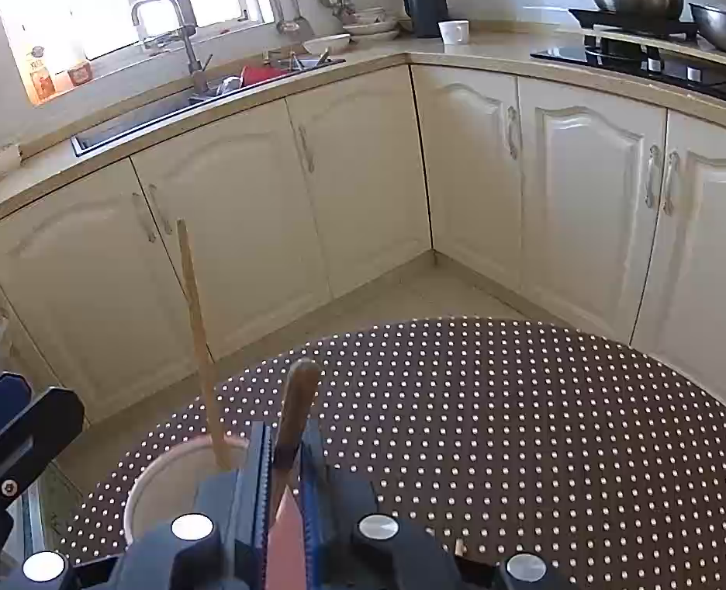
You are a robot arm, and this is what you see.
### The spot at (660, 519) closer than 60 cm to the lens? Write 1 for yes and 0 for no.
1

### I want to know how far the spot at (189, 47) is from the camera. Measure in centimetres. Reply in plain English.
From the lens, the spot at (189, 47) is about 133.0 cm away.

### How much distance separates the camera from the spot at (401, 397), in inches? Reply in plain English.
Measured from the camera, the spot at (401, 397) is 14.6 in away.

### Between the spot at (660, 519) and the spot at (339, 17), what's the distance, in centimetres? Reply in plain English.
The spot at (660, 519) and the spot at (339, 17) sit about 197.4 cm from each other.

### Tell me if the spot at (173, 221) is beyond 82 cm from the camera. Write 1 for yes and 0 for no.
1

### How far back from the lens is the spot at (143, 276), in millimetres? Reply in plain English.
The spot at (143, 276) has a depth from the camera of 1130 mm.

